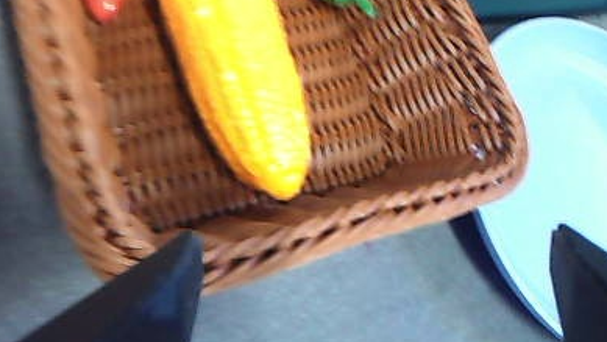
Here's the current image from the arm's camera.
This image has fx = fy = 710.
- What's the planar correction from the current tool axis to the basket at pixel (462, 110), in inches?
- 1.5 in right, 2.4 in down.
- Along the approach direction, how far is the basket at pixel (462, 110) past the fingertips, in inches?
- 8.1 in.
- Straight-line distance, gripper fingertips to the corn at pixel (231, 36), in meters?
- 0.179 m.
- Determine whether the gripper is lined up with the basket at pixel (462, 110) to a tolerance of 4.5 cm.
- No.
